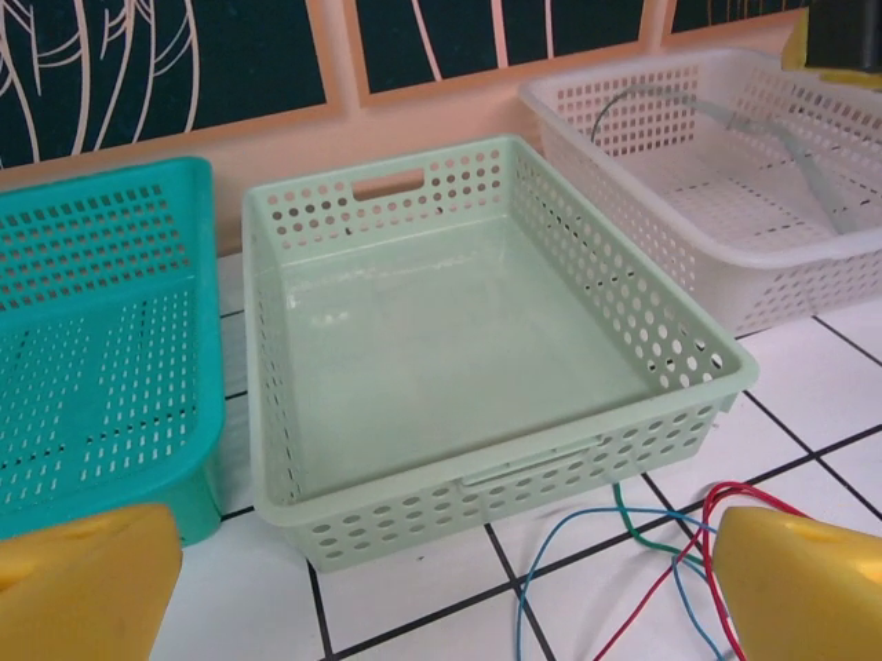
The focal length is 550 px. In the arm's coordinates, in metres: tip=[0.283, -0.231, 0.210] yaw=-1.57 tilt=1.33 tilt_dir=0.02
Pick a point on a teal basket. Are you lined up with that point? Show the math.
Teal basket: at (112, 364)
Going straight down, the gripper lands: below the image
Error right in the image ≈ -0.276 m
Error up in the image ≈ 0.262 m
Image right, in the arm's axes = (cos(yaw), sin(yaw)) = (cos(-1.57), sin(-1.57)) = (0.001, -1.000)
Image up, in the arm's axes = (-sin(yaw), cos(yaw)) = (1.000, 0.001)
Move = error right × image right + error up × image up = -0.276 × (0.001, -1.000) + 0.262 × (1.000, 0.001) = (0.262, 0.276) m
Target = tip + move = (0.283, -0.231) + (0.262, 0.276) = (0.545, 0.045) m
Length of the move = √(0.262² + 0.276²) = 0.381 m
Lined up (within 0.02 m)? 0.381 ≥ 0.02, so no
